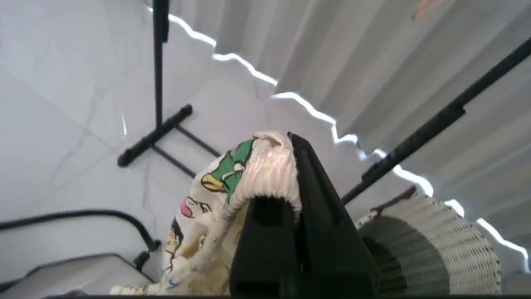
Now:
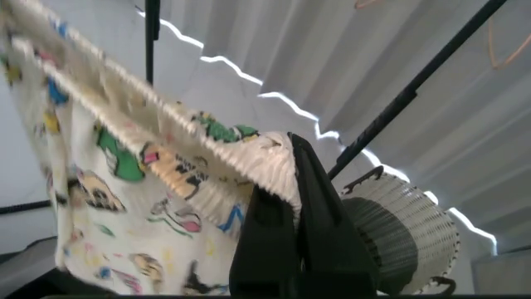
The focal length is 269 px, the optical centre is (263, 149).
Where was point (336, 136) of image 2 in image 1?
[354, 140]
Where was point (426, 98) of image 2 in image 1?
hidden
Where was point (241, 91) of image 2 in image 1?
[254, 92]
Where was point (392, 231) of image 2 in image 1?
[419, 250]
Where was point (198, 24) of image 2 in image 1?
[210, 22]
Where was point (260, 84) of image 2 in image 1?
[275, 84]
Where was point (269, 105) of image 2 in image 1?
[283, 107]
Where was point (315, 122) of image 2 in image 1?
[332, 125]
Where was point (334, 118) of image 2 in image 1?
[354, 121]
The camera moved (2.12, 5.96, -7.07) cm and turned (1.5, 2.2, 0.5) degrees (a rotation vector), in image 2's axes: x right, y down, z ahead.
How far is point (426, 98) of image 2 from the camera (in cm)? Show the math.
Same point in image 1: hidden, so can't triangulate
Depth ≈ 117.5 cm
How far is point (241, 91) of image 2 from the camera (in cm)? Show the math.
Same point in image 1: (254, 92)
Lens distortion: small
Without the rotation = (254, 92) rotated by (-1.5, -2.2, -0.5) degrees = (243, 99)
Disparity in y = 99 - 91 = 8 px, too small to triangulate
Depth ≈ 153.1 cm
